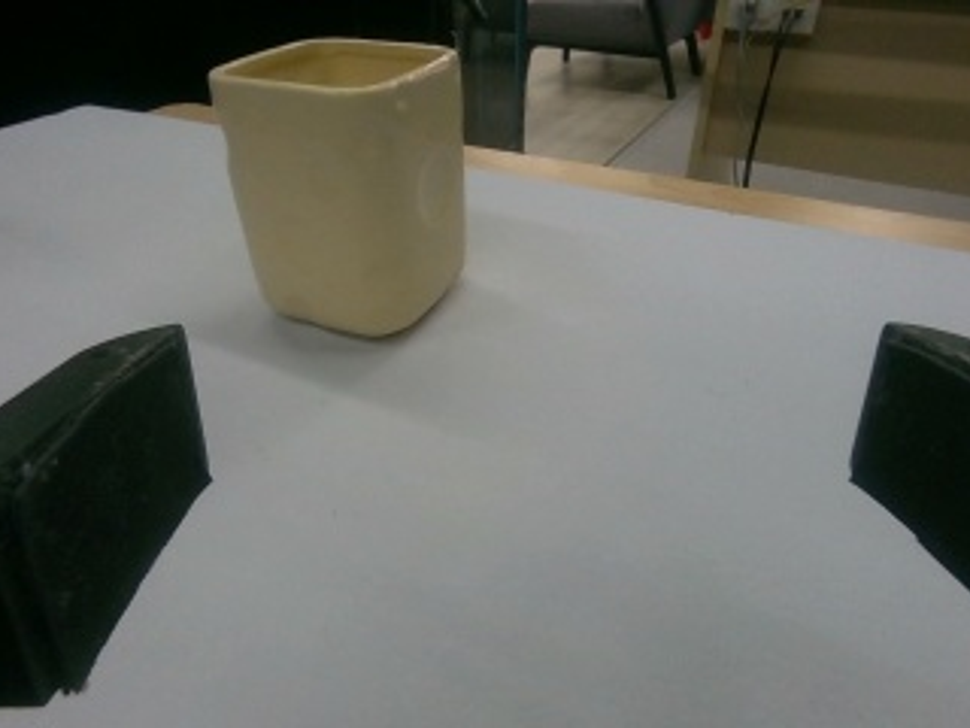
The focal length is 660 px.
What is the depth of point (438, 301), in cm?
33.3
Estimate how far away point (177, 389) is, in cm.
8.1
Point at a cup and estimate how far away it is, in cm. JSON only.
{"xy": [350, 183], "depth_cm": 25.2}
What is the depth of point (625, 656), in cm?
17.9
